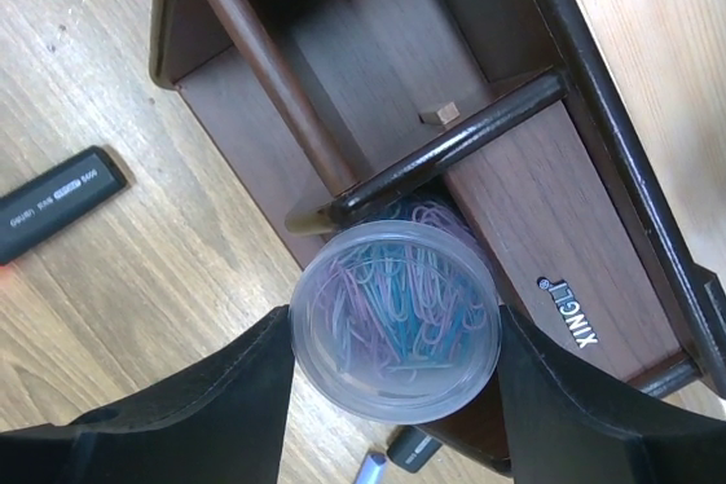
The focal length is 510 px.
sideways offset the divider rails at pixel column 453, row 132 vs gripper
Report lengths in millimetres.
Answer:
right: 16
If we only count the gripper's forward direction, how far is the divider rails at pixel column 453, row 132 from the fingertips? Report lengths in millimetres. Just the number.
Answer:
32
